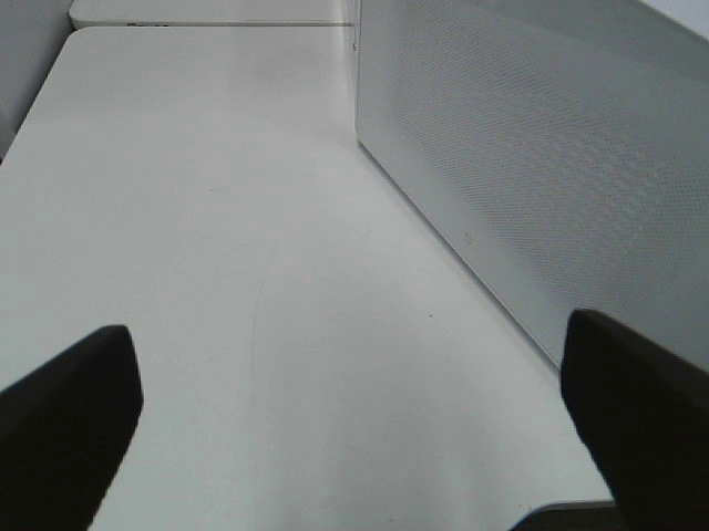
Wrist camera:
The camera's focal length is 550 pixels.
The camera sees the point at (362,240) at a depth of 46.4 cm.
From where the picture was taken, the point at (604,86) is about 26.3 cm away.
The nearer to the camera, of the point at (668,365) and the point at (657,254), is the point at (668,365).
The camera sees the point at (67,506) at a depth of 9.3 cm.
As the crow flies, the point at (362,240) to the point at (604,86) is 24.1 cm.
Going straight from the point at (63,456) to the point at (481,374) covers 33.0 cm.
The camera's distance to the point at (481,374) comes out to 38.6 cm.
